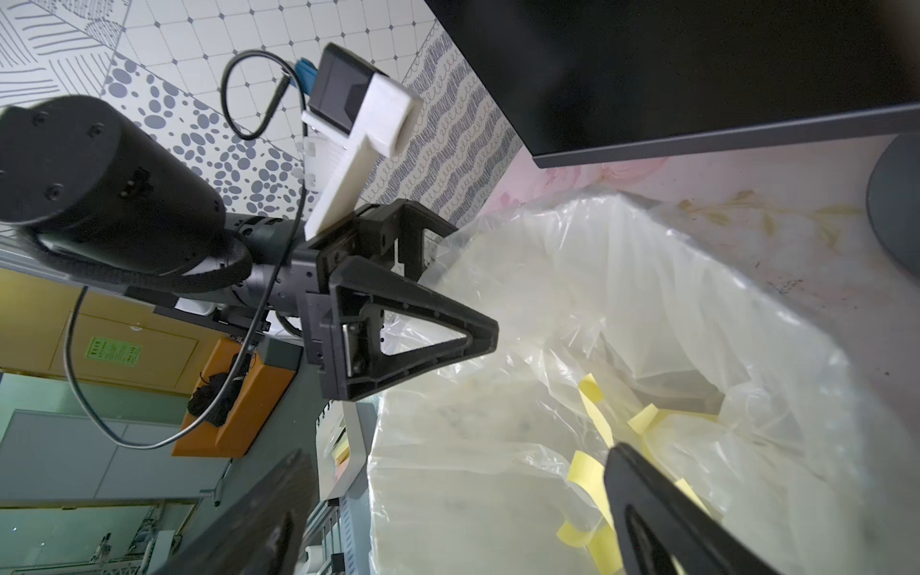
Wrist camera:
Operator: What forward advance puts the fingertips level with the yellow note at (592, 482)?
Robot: 3.8 cm
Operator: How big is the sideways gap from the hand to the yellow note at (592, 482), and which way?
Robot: right 6.6 cm
